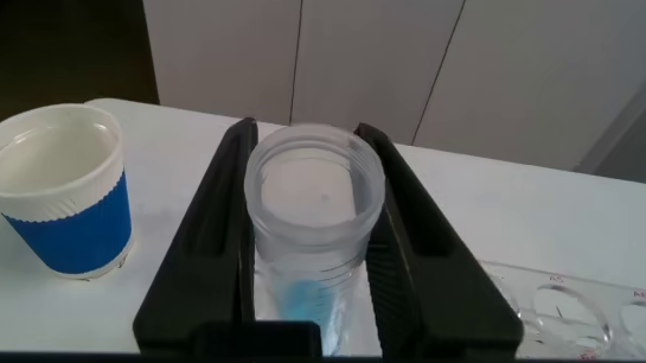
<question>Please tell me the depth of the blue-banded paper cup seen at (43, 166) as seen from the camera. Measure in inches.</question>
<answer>8.1 inches</answer>
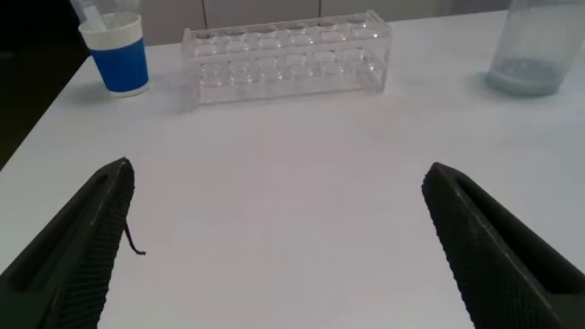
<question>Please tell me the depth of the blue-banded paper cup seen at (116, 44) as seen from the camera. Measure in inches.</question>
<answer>18.2 inches</answer>
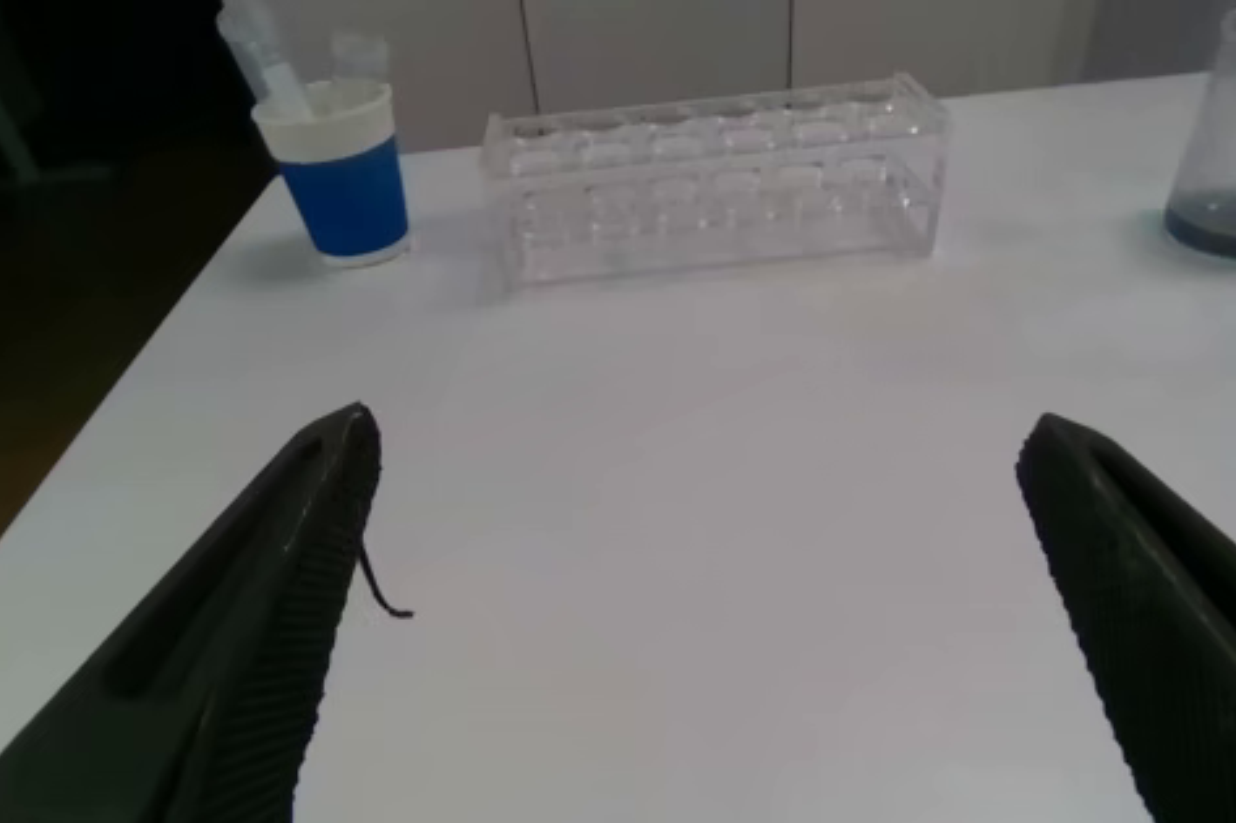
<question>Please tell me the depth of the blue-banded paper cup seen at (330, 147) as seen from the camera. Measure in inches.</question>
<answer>18.1 inches</answer>
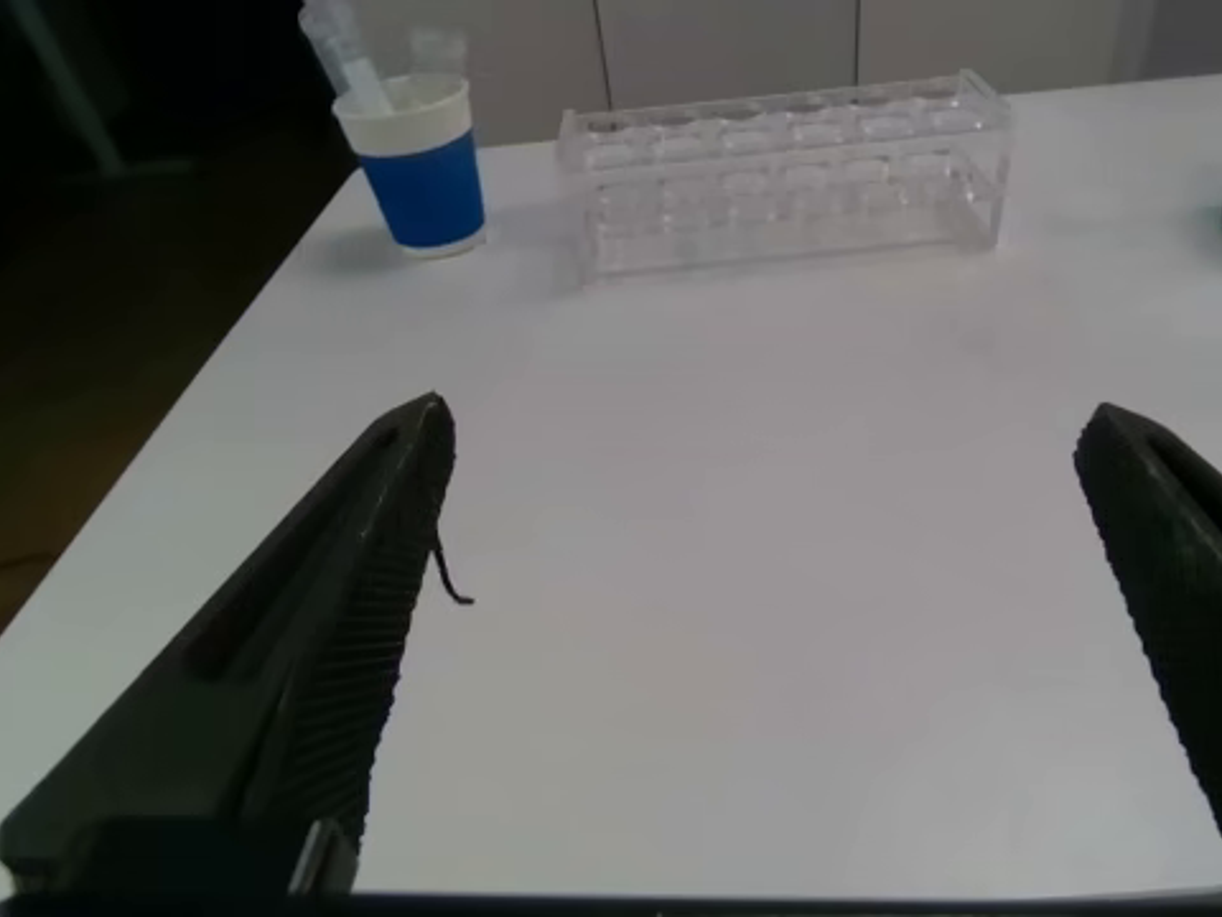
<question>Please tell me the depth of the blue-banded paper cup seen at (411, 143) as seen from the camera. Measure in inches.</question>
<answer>18.1 inches</answer>
